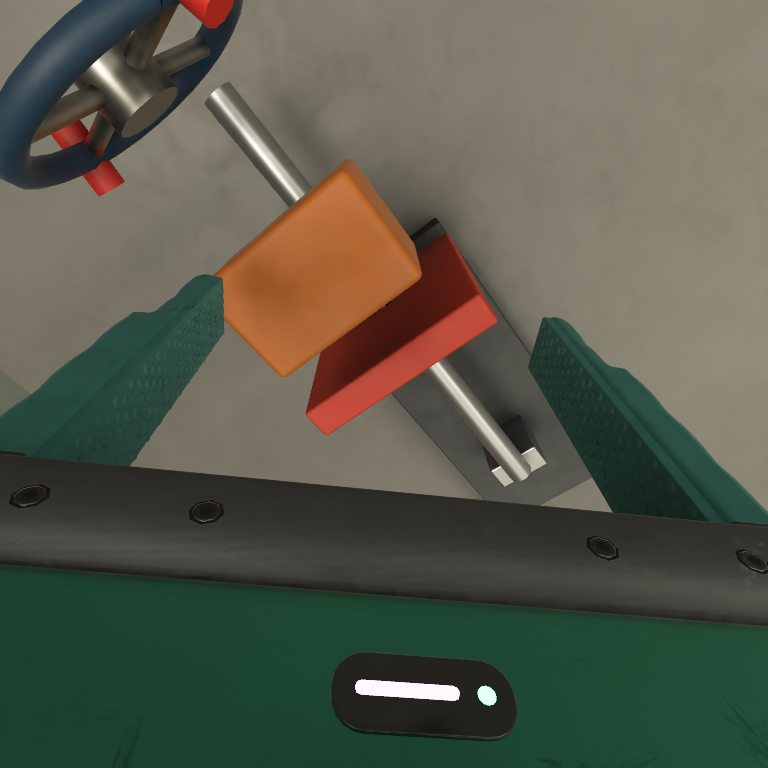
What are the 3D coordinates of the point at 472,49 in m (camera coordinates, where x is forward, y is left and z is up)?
(0.348, -0.062, 0.233)

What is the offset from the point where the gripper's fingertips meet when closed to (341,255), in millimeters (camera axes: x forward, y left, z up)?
(19, 19, 33)

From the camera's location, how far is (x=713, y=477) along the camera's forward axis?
115 millimetres

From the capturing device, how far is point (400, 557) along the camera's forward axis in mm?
68

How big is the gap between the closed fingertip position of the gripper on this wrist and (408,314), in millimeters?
97

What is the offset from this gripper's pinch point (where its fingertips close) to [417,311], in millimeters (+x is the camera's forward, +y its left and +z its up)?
(88, -20, 18)

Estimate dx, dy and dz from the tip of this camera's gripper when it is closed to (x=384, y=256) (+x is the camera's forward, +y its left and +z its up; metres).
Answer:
(0.019, -0.001, 0.033)

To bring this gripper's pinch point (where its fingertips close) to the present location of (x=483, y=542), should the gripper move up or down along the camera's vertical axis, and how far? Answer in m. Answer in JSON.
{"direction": "down", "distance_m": 0.048}

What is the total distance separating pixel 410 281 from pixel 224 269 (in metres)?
0.086

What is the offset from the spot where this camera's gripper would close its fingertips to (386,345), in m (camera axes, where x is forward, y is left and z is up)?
(0.080, -0.002, -0.003)

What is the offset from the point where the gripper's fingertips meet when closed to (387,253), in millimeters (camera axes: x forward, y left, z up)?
(19, -2, 34)

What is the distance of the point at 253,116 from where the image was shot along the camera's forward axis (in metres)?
0.293

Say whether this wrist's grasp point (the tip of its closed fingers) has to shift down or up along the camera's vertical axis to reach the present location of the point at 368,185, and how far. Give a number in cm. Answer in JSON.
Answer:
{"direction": "up", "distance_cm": 7.5}

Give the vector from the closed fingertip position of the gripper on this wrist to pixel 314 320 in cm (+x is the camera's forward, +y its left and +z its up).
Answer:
(3.4, 3.3, 0.6)

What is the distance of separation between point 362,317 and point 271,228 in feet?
0.188

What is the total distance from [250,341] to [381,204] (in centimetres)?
9.5

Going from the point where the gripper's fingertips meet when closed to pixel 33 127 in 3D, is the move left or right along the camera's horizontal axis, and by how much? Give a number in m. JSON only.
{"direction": "left", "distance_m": 0.103}

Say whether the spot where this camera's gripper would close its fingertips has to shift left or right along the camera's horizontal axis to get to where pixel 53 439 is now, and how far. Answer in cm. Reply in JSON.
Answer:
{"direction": "left", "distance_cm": 6.4}

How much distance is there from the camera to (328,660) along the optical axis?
54mm

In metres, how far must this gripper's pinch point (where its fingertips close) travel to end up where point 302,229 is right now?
0.058
